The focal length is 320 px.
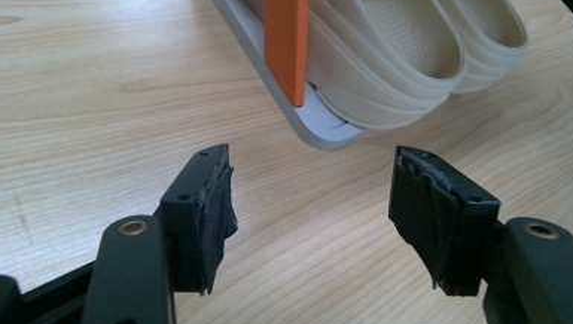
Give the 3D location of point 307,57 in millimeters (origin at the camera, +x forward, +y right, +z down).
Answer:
(202, 13, -65)

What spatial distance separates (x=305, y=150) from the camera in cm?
20.2

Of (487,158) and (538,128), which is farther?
(538,128)

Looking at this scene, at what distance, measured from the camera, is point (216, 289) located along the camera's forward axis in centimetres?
14.9

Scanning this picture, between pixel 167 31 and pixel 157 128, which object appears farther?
pixel 167 31

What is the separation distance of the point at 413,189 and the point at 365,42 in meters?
0.11

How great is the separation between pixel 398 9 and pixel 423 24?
0.065 feet

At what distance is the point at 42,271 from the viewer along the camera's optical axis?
5.01 inches

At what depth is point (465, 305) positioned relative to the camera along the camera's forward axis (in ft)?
0.65

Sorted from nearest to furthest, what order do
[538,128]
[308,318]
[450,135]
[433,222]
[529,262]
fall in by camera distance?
[529,262], [433,222], [308,318], [450,135], [538,128]

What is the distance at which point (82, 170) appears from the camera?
5.85 inches

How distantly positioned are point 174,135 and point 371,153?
0.421ft

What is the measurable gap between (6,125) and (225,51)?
0.12 m

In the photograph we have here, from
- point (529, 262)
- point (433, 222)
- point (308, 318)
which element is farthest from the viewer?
point (308, 318)

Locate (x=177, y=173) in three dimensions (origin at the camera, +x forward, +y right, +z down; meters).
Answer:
(0.166, -0.056, 0.006)

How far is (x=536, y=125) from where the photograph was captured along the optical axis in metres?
0.32

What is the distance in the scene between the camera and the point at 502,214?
0.25 meters

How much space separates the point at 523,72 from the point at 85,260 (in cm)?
43.5

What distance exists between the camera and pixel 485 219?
7.2cm

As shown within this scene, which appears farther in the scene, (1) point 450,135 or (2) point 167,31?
(1) point 450,135

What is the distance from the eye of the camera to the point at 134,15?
0.20 metres

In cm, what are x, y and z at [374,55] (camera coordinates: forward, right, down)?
(17.4, 4.7, -5.7)

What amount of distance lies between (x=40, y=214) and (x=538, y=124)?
405 mm
